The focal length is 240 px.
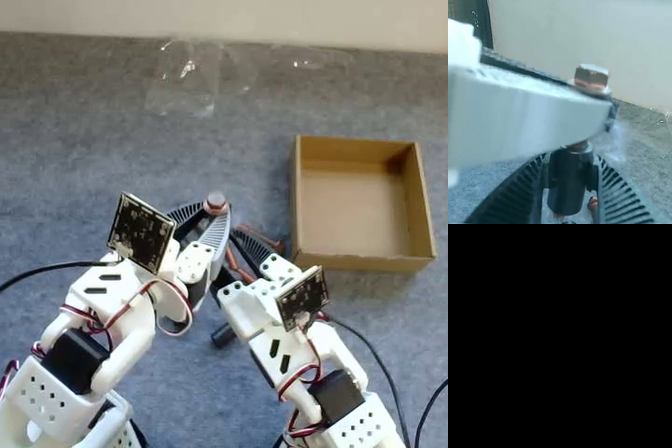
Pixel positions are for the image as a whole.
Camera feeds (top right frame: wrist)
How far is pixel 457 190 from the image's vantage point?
0.985 feet

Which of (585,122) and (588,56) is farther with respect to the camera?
(588,56)

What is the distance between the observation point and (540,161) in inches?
4.66

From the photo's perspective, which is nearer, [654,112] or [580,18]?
[654,112]

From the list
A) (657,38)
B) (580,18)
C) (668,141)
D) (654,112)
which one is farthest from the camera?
(580,18)

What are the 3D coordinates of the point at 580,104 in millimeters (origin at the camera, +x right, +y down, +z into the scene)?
(7, -3, 80)

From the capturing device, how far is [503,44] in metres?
0.768

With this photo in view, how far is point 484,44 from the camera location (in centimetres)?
77.1

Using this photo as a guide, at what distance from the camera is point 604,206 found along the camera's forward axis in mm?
86

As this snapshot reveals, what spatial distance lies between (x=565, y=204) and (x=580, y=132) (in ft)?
0.178

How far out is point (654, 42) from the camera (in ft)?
1.467

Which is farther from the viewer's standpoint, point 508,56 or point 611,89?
point 508,56

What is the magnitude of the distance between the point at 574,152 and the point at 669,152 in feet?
0.985

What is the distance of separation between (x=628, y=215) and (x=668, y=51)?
0.423m

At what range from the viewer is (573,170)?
0.115m

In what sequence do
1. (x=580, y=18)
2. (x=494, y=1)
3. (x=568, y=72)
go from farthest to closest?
(x=494, y=1) → (x=568, y=72) → (x=580, y=18)

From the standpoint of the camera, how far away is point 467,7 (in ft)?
2.280

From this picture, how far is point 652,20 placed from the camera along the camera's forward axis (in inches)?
17.18

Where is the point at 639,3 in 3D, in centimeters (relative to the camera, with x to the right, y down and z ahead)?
(15.0, -20.3, 44.2)

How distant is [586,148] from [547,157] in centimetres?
2.0

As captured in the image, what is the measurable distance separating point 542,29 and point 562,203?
574 mm

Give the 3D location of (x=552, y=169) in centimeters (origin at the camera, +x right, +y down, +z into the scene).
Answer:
(-0.3, 2.8, 11.9)
